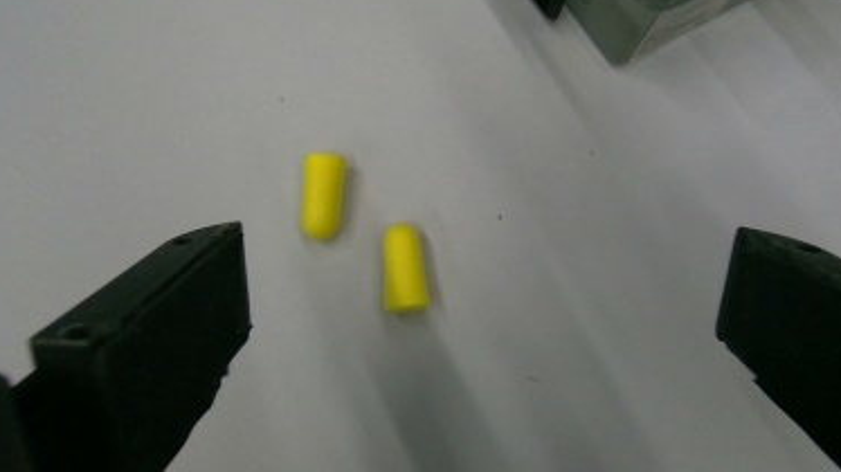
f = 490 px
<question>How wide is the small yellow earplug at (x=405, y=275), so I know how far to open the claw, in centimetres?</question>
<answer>1.1 cm</answer>
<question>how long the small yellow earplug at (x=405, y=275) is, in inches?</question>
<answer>0.9 in</answer>
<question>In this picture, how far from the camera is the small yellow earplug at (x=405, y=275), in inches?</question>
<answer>5.3 in</answer>
